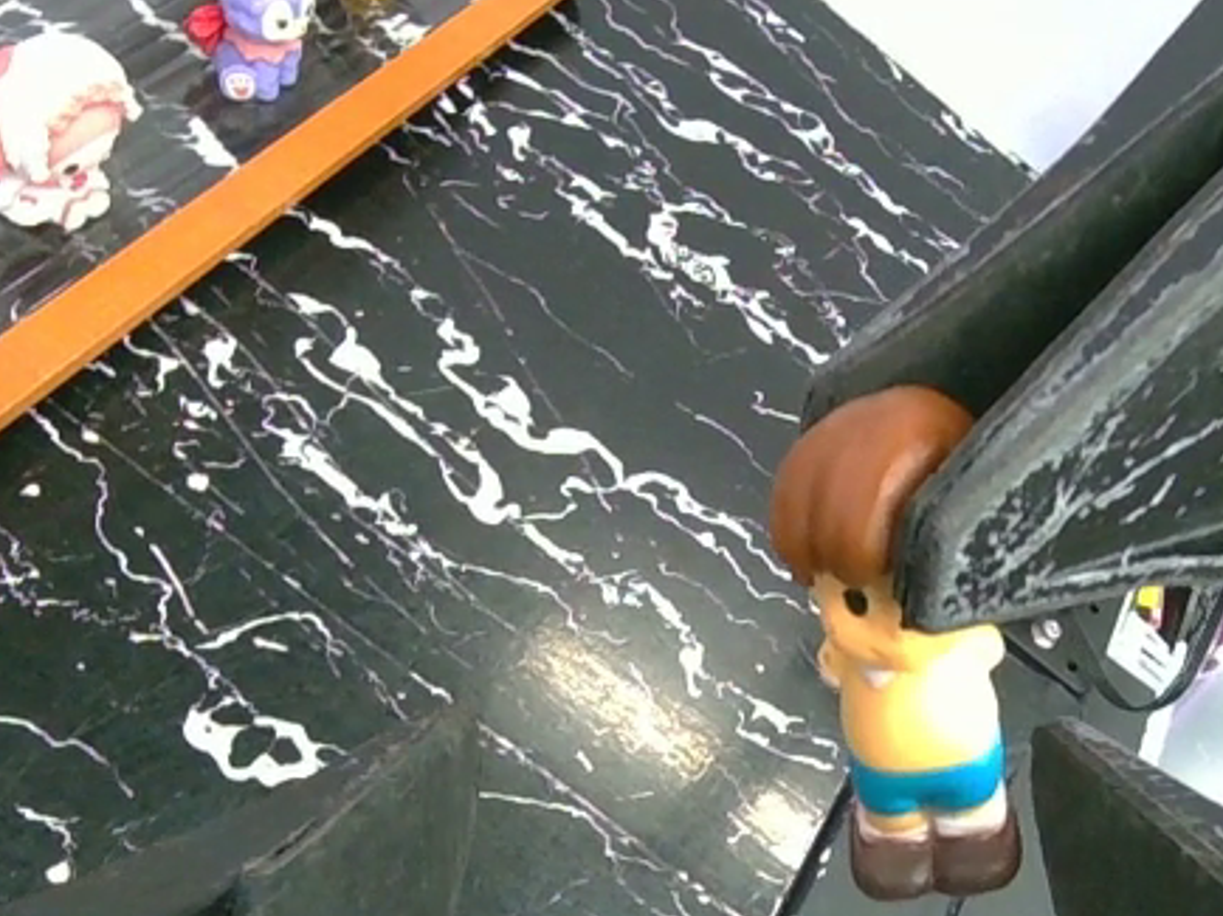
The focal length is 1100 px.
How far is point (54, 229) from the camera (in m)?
0.391
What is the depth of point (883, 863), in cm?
11.9
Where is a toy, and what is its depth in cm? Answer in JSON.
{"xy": [46, 105], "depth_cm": 33.1}
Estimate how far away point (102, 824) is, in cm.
32.3
